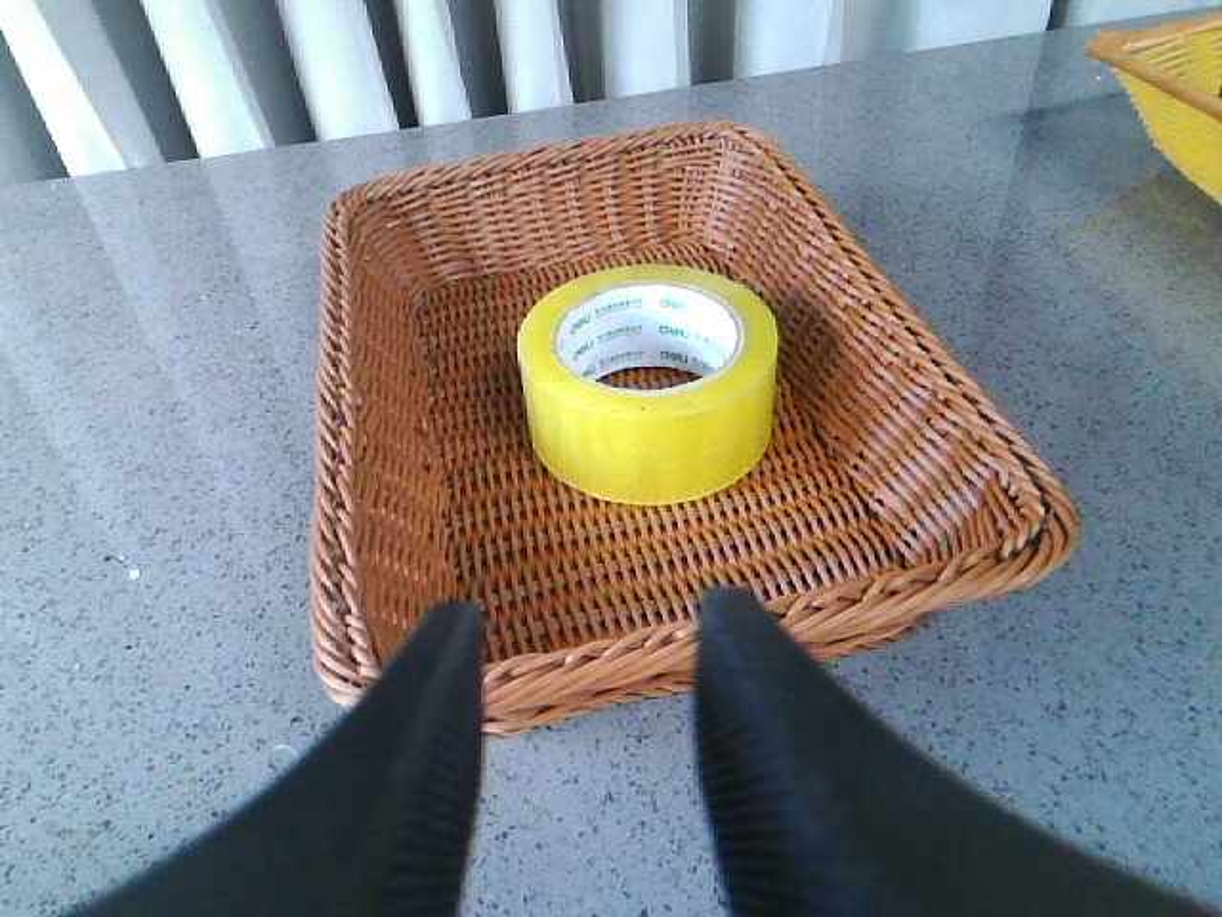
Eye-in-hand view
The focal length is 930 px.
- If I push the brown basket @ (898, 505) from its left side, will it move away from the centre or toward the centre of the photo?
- Away from the centre.
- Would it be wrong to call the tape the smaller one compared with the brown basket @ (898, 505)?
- No.
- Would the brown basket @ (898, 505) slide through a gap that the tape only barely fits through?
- No.
